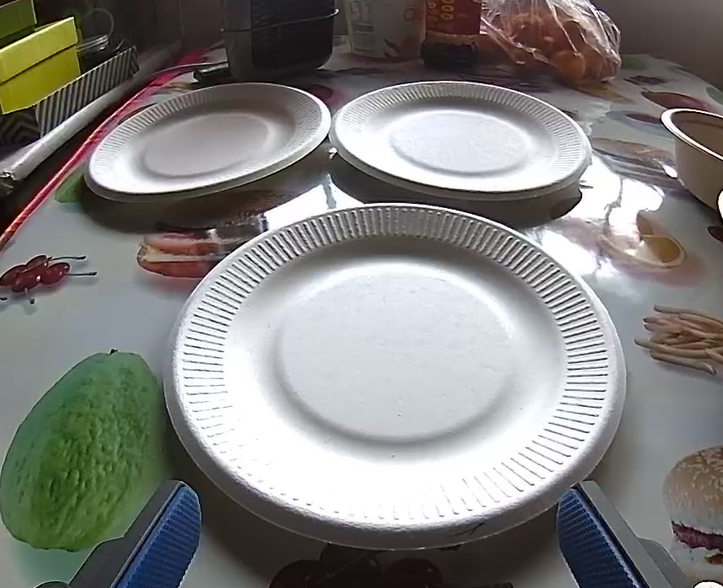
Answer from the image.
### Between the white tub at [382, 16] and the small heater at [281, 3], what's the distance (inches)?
5.3

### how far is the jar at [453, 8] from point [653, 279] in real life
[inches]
14.9

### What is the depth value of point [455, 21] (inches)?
19.1

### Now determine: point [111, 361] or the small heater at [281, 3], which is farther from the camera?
small heater at [281, 3]

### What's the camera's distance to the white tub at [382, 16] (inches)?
20.3

